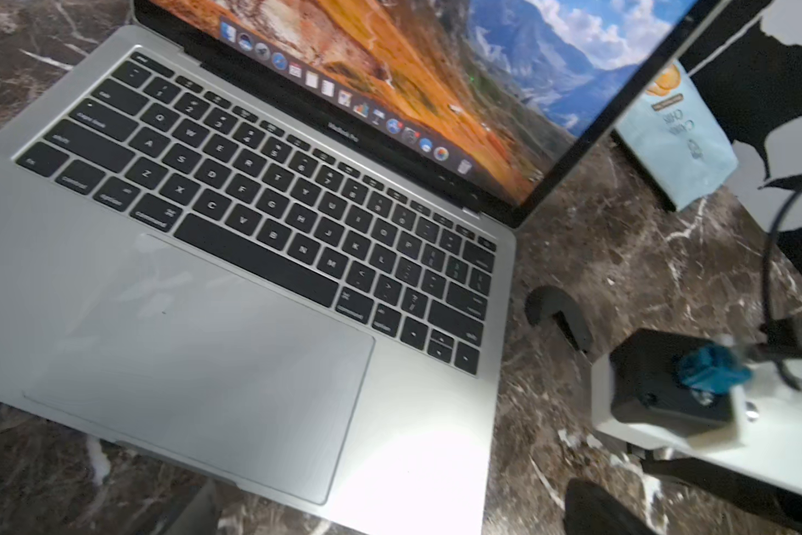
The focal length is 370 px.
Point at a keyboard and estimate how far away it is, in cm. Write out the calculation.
Position in the image: (155, 146)
Opposite edges: (75, 106), (486, 303)
Span in the image = √((486 − 75)² + (303 − 106)²) = 456 px
Real span ≈ 27.2 cm
Depth = focal length × real span ÷ span in the image = 370 × 27.2 ÷ 456 = 22.1 cm
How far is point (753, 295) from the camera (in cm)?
39.9
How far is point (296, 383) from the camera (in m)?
0.196
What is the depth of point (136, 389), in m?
0.170
